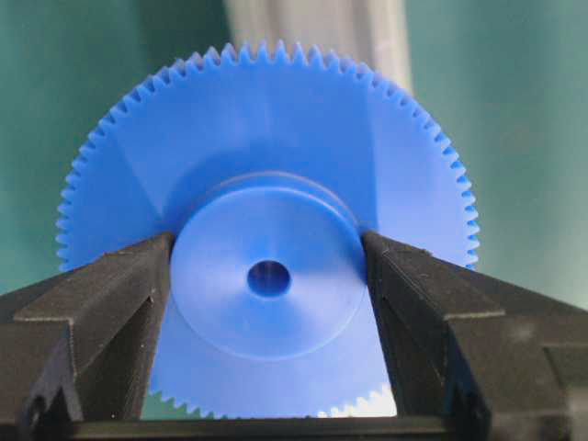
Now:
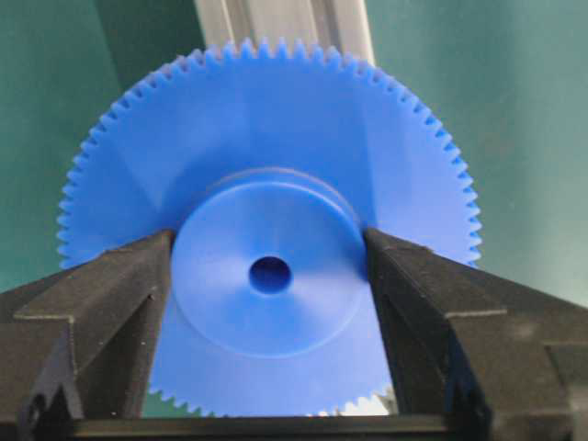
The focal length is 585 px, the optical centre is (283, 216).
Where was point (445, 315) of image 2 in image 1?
on the gripper
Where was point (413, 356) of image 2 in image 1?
on the gripper
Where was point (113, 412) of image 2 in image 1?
on the gripper
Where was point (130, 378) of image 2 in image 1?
on the gripper
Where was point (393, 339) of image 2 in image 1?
on the gripper
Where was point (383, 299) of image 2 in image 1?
on the gripper
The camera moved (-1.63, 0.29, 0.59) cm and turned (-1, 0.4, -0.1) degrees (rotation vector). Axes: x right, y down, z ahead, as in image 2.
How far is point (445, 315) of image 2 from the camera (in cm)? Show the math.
In image 1: it moves with the camera, so can't triangulate
Estimated depth ≈ 9.9 cm
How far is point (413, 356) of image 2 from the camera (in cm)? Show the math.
In image 1: it moves with the camera, so can't triangulate
Estimated depth ≈ 13.3 cm
